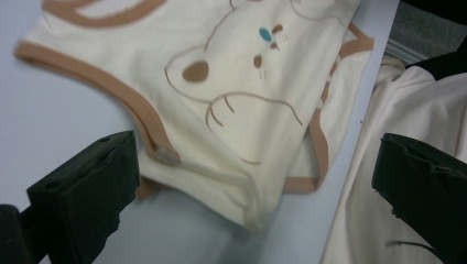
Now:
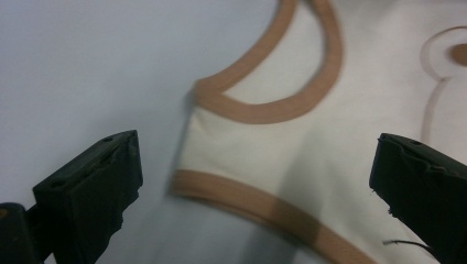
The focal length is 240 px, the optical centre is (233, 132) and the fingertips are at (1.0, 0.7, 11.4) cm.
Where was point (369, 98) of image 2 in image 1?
[180, 18]
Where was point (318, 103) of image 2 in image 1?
[139, 20]
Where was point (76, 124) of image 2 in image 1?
out of view
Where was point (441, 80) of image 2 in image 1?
[233, 9]
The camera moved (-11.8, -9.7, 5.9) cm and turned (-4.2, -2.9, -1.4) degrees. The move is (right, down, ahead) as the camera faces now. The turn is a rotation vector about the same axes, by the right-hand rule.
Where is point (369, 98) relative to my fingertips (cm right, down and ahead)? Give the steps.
Match in image 1: (180, 18)
Lens distortion: small
Corrected for the turn = (180, 18) rotated by (4.2, 2.9, 1.4) degrees = (194, -4)
Disparity in x = 194 − 369 = -175 px
Pixels from centre = 194 − 233 = -39 px
Depth = (focal length × move right − pixels from centre × move ahead) ÷ disparity = (240 × (-11.8) − (-39) × 5.9) ÷ (-175) = (-2832 − (-230.1)) ÷ (-175) = -2601.9 ÷ (-175) = 14.9 cm
Right of the camera = (x − centre x) × depth ÷ focal length = (369 − 233) × 14.9 ÷ 240 = 8.4 cm
Down from the camera = (y − centre y) × depth ÷ focal length = (98 − 132) × 14.9 ÷ 240 = -2.1 cm
Offset = (right, down, depth) − fingertips = (8.4, -2.1, 14.9) − (1.0, 0.7, 11.4) = (7.4, -2.8, 3.5) cm
Is that point where the fingertips would close? no
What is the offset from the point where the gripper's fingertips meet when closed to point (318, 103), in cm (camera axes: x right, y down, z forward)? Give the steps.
Match in image 1: (139, 20)
Lens distortion: small
Corrected for the turn = (139, 20) rotated by (4.2, 2.9, 1.4) degrees = (152, -2)
Disparity in x = 152 − 318 = -166 px
Pixels from centre = 152 − 233 = -81 px
Depth = (focal length × move right − pixels from centre × move ahead) ÷ disparity = (240 × (-11.8) − (-81) × 5.9) ÷ (-166) = (-2832 − (-477.9)) ÷ (-166) = -2354.1 ÷ (-166) = 14.2 cm
Right of the camera = (x − centre x) × depth ÷ focal length = (318 − 233) × 14.2 ÷ 240 = 5.0 cm
Down from the camera = (y − centre y) × depth ÷ focal length = (103 − 132) × 14.2 ÷ 240 = -1.7 cm
Offset = (right, down, depth) − fingertips = (5.0, -1.7, 14.2) − (1.0, 0.7, 11.4) = (4.0, -2.4, 2.8) cm
Is that point where the fingertips would close? no
